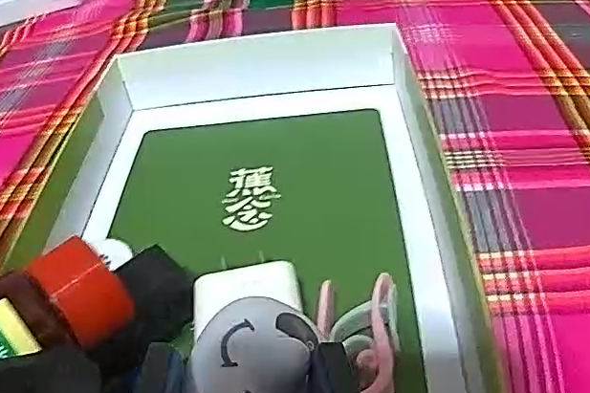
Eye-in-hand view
If the hand sits mid-frame, which side of it, left or right, has more room to spare because of the red cap at pixel (x=70, y=272)? Right
From which side should air be blown at the red cap at pixel (x=70, y=272) to move it toward the photo's middle, right or left? Left
